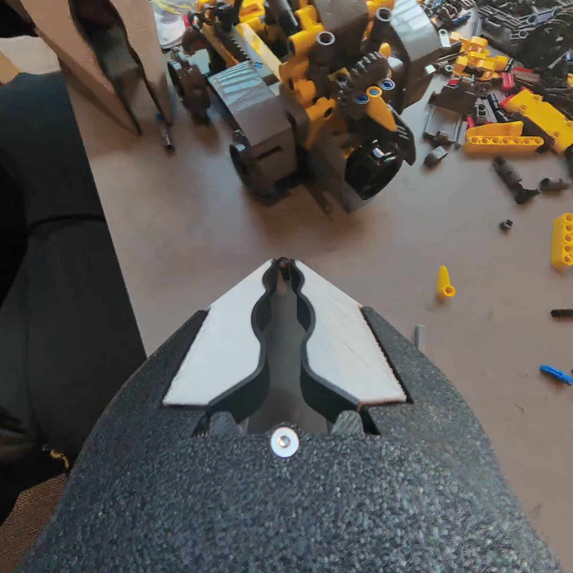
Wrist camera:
The spot at (x=208, y=355) lies at roughly 0.08 meters from the camera.
The spot at (x=153, y=155) appears at a camera distance of 0.18 meters.
The depth of the spot at (x=291, y=106) is 0.13 meters.
